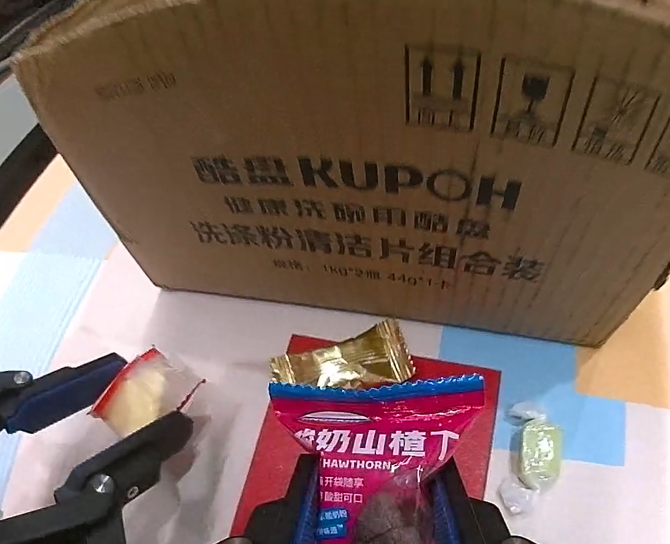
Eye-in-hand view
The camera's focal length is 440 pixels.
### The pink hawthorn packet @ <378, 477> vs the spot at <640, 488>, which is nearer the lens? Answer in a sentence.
Checking the pink hawthorn packet @ <378, 477> against the spot at <640, 488>, the one with less depth is the pink hawthorn packet @ <378, 477>.

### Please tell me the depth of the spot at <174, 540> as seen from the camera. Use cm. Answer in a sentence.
From the viewpoint of this photo, the spot at <174, 540> is 14.8 cm away.

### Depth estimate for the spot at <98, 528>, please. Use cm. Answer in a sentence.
The range from the camera to the spot at <98, 528> is 9.4 cm.

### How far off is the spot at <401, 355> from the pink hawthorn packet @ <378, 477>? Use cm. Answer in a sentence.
The real-world distance between the pink hawthorn packet @ <378, 477> and the spot at <401, 355> is approximately 8.8 cm.

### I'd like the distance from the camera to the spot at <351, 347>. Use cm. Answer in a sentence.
Seen from the camera, the spot at <351, 347> lies at a depth of 18.3 cm.

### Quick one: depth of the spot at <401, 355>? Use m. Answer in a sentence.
Measured from the camera, the spot at <401, 355> is 0.180 m away.

